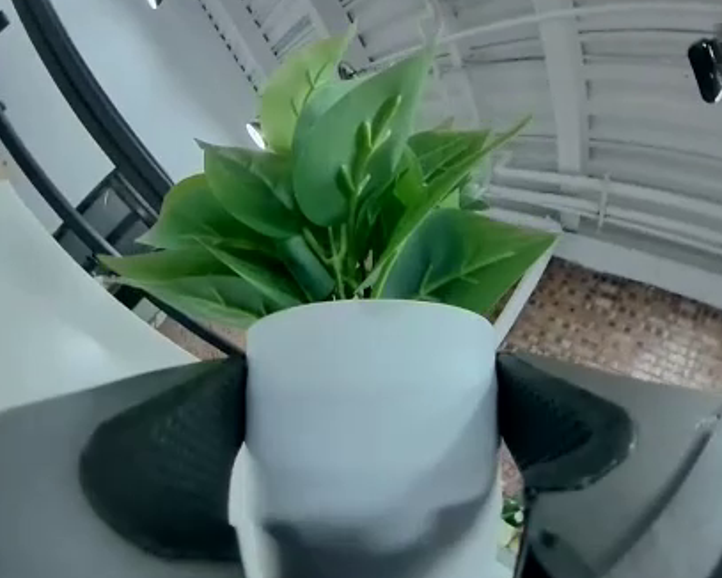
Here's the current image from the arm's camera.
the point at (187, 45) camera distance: 335 cm
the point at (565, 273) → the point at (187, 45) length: 690 cm
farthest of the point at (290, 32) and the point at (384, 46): the point at (290, 32)
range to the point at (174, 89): 368 cm
